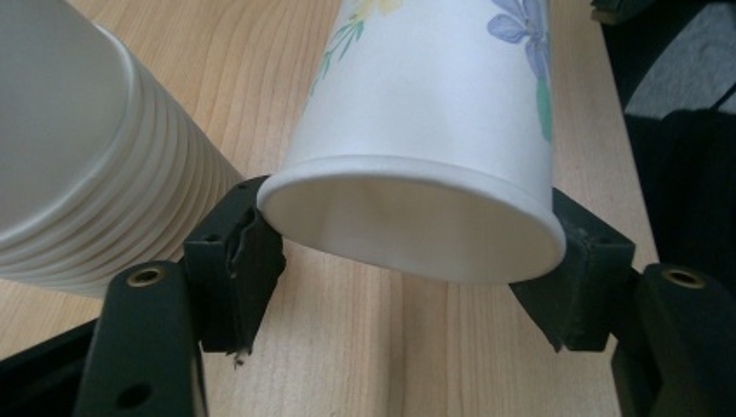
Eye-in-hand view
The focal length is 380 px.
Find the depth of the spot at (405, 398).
Approx. 14.9 centimeters.
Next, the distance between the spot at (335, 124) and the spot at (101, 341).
Approx. 4.7 centimeters.
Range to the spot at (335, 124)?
Approx. 6.0 centimeters.
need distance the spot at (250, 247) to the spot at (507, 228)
Approx. 5.1 centimeters.
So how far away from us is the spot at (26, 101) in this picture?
Approx. 7.4 centimeters.
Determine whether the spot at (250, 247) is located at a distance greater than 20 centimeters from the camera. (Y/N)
N.
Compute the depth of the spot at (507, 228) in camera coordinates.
Approx. 6.3 centimeters.
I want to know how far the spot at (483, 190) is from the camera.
Approx. 5.4 centimeters.
